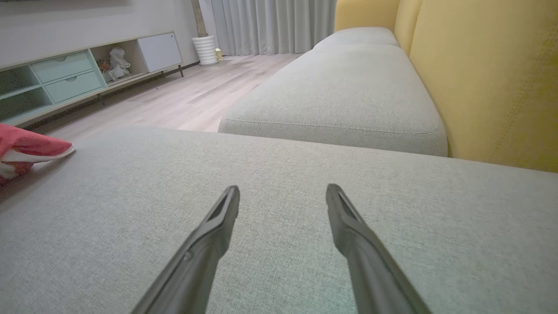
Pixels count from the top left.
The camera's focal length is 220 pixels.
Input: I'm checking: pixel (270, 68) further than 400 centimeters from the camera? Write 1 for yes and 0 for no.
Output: 0
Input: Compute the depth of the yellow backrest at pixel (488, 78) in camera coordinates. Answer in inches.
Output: Roughly 14.2 inches.
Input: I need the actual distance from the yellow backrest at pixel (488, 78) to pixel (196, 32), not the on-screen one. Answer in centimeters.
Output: 377.2 centimeters or so.
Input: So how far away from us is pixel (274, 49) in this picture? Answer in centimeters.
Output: About 353.2 centimeters from the camera.
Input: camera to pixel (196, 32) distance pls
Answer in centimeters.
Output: Looks like 315.2 centimeters.
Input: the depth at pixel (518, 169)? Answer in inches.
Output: Depth: 10.4 inches.
